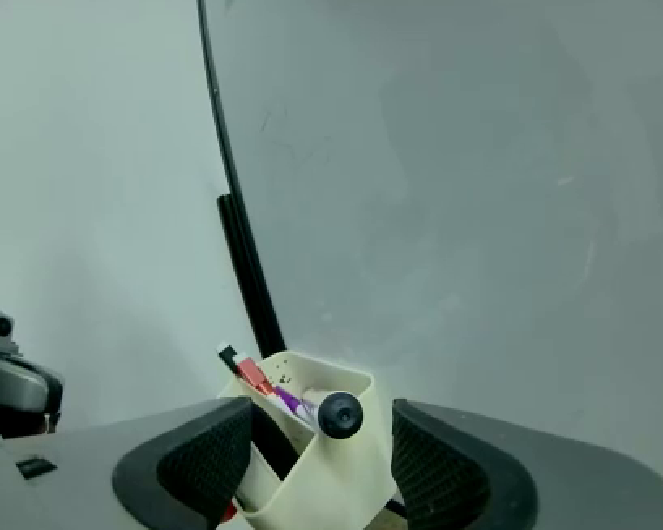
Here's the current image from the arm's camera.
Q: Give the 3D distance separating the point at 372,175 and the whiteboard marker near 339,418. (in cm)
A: 10.5
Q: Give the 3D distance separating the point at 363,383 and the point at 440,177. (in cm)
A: 12.5
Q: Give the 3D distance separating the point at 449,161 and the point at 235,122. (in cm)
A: 19.6
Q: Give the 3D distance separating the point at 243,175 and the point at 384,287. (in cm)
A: 16.3
